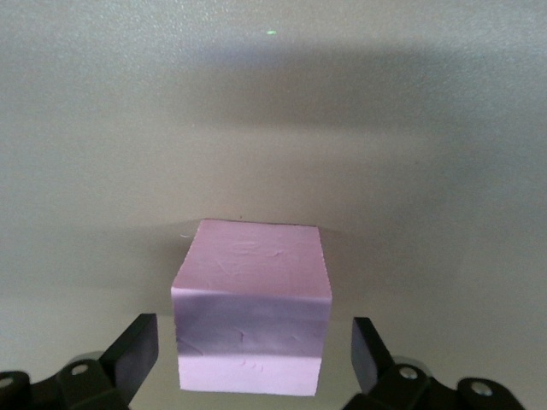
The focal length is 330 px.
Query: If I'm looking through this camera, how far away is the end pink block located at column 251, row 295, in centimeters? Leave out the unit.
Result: 13.0
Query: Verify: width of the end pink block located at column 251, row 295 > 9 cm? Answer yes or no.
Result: no
